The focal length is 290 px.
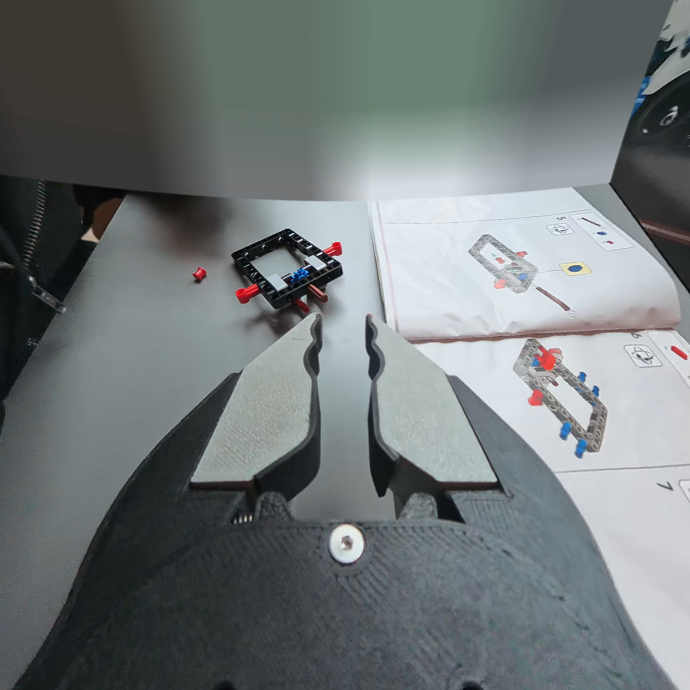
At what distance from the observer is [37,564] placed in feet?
0.46

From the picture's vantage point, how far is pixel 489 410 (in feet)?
0.27

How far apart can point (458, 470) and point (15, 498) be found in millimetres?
226

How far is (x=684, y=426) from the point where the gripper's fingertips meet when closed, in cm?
19.5

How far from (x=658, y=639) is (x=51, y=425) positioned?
0.32 meters

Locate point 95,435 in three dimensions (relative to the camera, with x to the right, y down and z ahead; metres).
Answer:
(-0.147, 0.053, 0.171)

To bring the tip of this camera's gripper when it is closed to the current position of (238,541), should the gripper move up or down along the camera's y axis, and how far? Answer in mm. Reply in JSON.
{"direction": "down", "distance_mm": 48}

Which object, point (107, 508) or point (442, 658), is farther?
point (107, 508)

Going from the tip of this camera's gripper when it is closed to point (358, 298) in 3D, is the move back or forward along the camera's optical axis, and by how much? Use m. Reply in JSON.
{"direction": "forward", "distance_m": 0.068}

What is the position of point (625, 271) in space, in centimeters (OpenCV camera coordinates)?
(19.5, -5.1, 20.1)

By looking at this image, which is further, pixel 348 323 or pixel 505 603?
pixel 348 323

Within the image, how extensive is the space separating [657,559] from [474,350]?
122 millimetres

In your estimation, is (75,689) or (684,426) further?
(684,426)

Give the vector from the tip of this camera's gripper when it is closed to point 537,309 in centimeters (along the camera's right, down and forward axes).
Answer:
(13.0, -1.0, 4.3)

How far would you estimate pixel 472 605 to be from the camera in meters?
0.04

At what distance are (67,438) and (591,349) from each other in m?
0.33

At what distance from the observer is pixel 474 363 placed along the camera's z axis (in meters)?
0.18

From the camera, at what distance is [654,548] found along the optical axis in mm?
131

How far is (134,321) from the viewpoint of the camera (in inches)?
8.47

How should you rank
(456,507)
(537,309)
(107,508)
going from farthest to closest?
(537,309) → (107,508) → (456,507)

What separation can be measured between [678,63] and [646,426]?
29.4 centimetres

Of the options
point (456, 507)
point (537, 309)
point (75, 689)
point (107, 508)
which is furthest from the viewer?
point (537, 309)

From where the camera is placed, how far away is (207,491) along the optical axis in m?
0.06

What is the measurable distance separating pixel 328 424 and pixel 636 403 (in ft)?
0.58

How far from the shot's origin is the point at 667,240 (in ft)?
0.76

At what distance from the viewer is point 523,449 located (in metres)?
0.07

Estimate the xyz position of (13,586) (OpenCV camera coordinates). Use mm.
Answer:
(-154, 112, 135)
